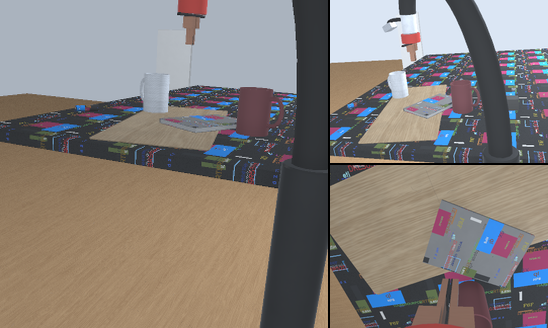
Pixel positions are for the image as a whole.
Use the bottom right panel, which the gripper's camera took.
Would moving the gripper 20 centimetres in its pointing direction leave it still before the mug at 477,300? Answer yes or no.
no
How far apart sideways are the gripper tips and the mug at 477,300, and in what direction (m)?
right 0.040 metres
